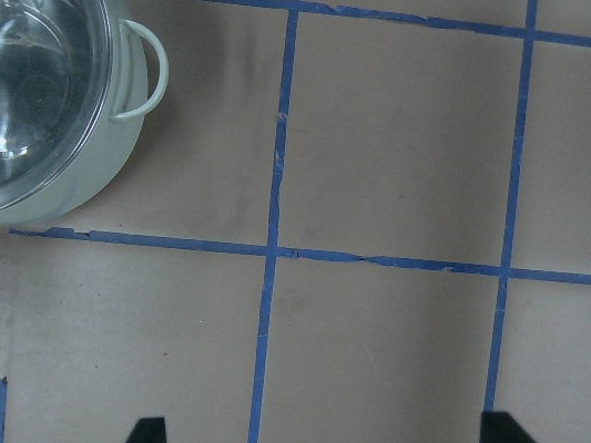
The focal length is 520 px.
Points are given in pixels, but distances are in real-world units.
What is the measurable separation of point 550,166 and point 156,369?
434 millimetres

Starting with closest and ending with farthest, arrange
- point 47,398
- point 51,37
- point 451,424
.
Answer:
point 51,37 → point 47,398 → point 451,424

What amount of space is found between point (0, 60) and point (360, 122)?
309mm

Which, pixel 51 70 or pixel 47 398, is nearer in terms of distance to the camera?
pixel 51 70

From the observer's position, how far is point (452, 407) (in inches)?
20.22

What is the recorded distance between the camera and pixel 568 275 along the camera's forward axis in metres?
0.52

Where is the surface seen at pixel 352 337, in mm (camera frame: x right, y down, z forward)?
(55, 114, 503)

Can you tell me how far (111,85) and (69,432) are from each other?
1.086 feet

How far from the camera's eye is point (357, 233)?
1.651 ft

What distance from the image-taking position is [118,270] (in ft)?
1.58

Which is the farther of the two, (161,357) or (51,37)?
(161,357)

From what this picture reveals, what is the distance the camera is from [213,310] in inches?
19.31

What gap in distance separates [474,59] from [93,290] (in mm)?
428

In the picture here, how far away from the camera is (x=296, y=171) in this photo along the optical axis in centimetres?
49.7

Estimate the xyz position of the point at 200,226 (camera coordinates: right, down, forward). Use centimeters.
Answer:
(-9.1, 0.5, 48.9)

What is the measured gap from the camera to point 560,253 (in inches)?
20.57

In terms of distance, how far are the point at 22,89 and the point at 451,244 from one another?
0.40 m

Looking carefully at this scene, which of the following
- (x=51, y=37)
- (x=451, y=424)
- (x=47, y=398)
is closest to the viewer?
(x=51, y=37)

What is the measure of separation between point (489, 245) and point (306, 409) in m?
0.24

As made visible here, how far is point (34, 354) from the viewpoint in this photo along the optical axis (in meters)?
0.47

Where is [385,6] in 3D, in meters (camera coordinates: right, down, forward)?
(0.086, -0.206, 0.502)

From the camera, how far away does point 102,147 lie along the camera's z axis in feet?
1.25

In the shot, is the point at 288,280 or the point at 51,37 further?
the point at 288,280
